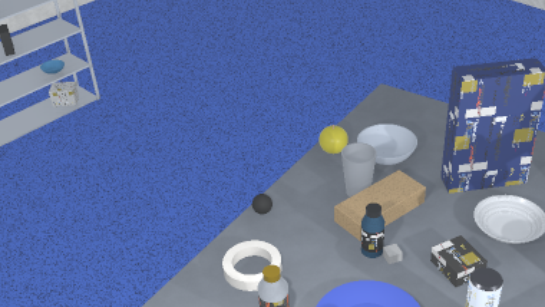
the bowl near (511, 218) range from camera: 1.45 metres
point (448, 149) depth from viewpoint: 1.50 metres
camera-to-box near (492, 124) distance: 1.44 metres
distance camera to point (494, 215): 1.46 metres
